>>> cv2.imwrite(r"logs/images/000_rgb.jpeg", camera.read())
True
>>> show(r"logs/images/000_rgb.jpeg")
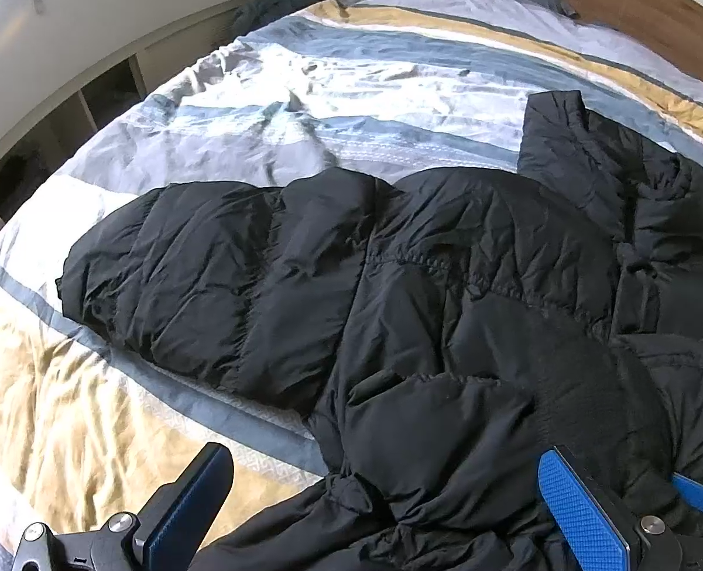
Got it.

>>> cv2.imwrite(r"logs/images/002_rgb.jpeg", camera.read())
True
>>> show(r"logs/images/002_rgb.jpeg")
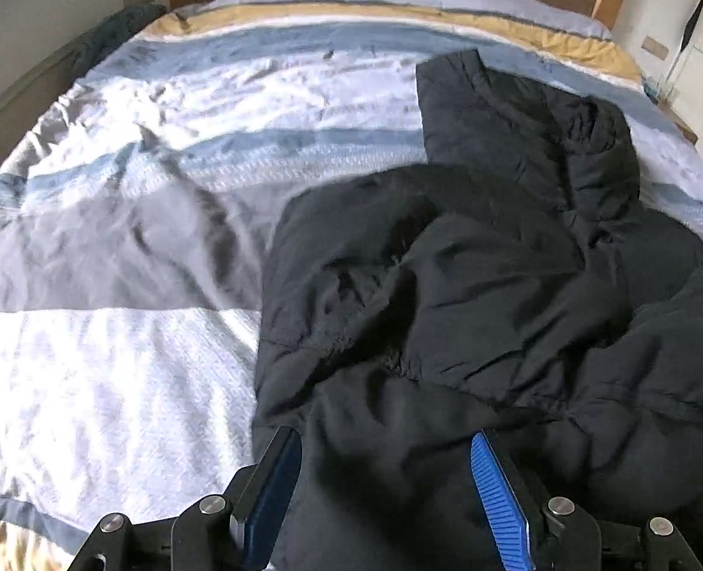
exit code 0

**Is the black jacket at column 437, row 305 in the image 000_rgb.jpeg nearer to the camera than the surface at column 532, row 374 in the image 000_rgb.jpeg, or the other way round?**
the surface at column 532, row 374 in the image 000_rgb.jpeg

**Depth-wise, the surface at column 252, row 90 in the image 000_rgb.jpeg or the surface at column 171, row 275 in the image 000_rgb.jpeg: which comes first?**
the surface at column 171, row 275 in the image 000_rgb.jpeg

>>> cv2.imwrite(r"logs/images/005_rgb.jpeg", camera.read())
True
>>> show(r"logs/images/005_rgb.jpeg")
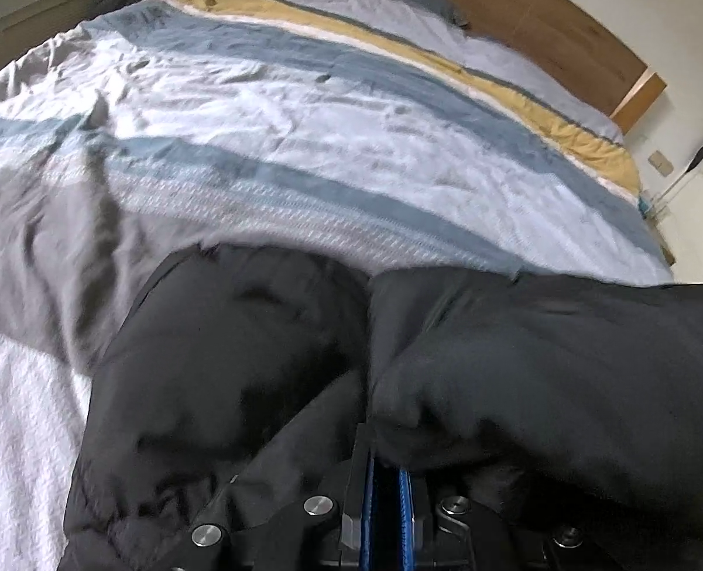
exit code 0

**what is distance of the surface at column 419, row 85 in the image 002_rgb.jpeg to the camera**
14.6 inches

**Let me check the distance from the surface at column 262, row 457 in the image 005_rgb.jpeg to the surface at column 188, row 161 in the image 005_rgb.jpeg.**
12.0 inches

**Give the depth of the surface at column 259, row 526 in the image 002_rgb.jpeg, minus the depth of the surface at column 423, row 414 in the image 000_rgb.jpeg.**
-4.7 inches

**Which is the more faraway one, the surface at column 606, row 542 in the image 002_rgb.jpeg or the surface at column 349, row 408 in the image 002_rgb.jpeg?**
the surface at column 349, row 408 in the image 002_rgb.jpeg

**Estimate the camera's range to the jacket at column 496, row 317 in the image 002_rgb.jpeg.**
5.8 inches

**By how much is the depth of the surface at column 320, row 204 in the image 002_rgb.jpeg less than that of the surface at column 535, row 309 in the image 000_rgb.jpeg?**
1.5 inches

